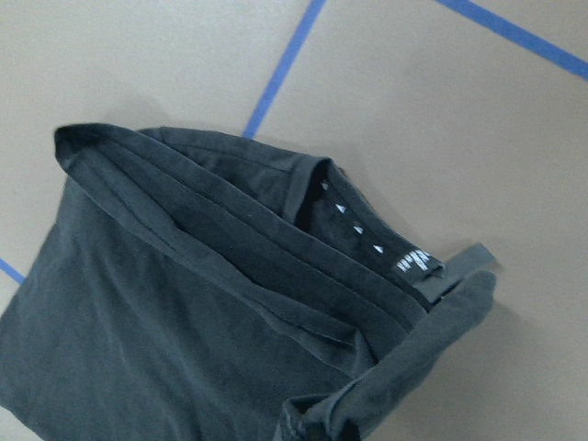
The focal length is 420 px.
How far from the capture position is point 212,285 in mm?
346

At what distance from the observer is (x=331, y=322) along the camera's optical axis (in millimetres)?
311

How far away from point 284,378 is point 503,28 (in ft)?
0.963

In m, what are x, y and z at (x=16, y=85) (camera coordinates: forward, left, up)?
(0.396, 0.261, 0.125)

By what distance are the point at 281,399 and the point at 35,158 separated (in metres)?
0.312

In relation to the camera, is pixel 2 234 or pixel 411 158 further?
pixel 2 234

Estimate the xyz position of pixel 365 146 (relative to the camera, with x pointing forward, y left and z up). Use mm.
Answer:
(314, -52, 54)

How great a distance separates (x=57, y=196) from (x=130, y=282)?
111 millimetres

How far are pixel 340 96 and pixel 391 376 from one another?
0.203m

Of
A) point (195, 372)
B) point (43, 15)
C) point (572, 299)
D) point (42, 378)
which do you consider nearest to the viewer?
point (572, 299)

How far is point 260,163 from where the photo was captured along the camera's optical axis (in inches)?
12.74

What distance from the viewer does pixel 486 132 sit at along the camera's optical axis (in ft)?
0.952

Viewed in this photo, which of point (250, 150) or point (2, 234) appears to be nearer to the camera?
point (250, 150)

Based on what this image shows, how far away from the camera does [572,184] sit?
0.279 meters

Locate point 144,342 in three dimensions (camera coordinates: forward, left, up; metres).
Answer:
(0.373, 0.132, -0.108)

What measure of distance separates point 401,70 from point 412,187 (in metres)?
0.084

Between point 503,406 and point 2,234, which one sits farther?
point 2,234

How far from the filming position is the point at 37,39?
0.384m

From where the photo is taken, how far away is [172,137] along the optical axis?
34.0cm

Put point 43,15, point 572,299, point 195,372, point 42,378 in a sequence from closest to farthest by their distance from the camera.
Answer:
point 572,299 → point 195,372 → point 43,15 → point 42,378

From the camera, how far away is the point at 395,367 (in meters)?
0.199

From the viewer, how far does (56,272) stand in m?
0.398

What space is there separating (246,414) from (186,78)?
0.276 metres
